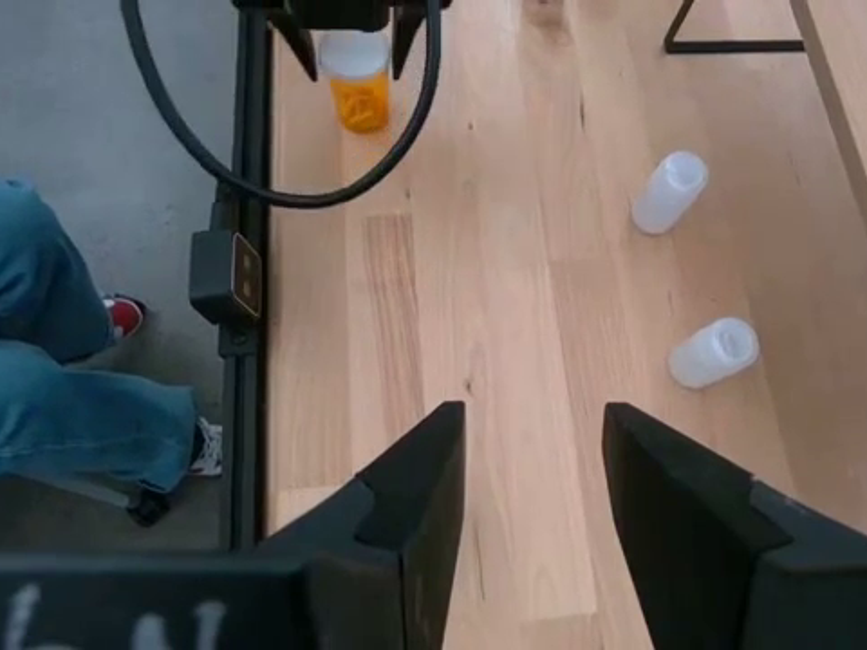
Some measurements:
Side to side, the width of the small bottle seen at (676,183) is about 3.1 cm.
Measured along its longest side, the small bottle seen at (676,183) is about 6.4 cm.
